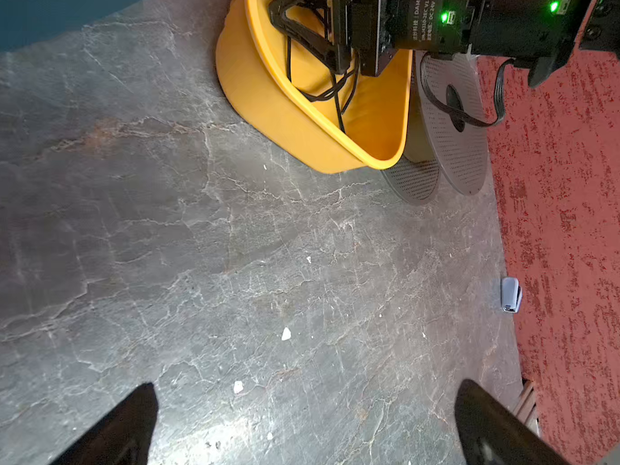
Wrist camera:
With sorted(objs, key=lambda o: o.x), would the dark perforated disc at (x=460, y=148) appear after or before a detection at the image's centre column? After
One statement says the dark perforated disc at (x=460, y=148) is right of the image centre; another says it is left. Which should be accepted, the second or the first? The first
